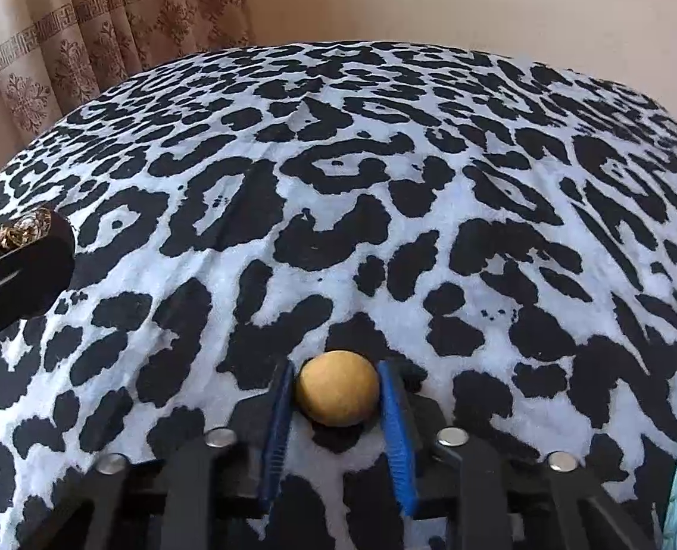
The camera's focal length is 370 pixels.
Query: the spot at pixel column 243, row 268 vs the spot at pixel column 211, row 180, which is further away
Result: the spot at pixel column 211, row 180
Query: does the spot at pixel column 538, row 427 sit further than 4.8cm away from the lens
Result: yep
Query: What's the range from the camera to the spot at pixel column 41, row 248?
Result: It's 8.8cm away.
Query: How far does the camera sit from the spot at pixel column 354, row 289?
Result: It's about 15.2cm away.
